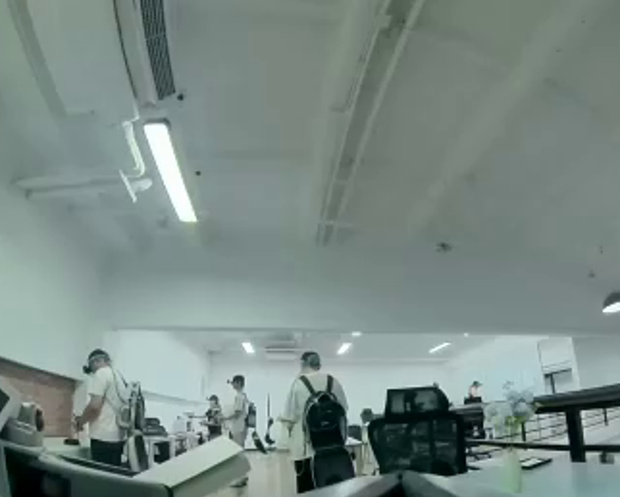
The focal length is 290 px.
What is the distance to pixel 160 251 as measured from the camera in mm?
4213

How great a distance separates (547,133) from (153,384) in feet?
22.532

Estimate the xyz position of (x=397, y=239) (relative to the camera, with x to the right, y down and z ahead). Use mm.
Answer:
(1209, -154, 4042)

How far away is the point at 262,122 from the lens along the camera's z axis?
106.60 inches

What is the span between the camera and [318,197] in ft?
11.008

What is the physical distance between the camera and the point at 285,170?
10.399 feet

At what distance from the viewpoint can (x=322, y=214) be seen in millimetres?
3560

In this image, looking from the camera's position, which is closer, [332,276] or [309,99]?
[309,99]

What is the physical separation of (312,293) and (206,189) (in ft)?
5.744

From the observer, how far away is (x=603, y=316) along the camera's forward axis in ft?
11.198

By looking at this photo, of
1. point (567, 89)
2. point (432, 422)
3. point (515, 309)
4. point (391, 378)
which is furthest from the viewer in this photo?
point (391, 378)

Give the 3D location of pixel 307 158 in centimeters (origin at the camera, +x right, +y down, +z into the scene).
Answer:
(-4.7, -88.7, 303.0)

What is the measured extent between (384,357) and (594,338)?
4006 millimetres

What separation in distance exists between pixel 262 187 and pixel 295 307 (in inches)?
58.29

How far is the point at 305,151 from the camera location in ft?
9.682

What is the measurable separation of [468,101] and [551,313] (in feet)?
11.830

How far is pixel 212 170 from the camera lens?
125.37 inches

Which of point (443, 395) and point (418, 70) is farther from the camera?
point (418, 70)

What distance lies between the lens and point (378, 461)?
997mm

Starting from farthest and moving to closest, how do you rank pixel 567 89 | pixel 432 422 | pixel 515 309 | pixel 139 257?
pixel 139 257
pixel 515 309
pixel 567 89
pixel 432 422

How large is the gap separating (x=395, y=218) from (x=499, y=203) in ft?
4.411

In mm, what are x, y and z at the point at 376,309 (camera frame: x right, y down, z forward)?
(851, 779, 3702)

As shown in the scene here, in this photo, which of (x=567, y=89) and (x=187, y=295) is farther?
(x=187, y=295)
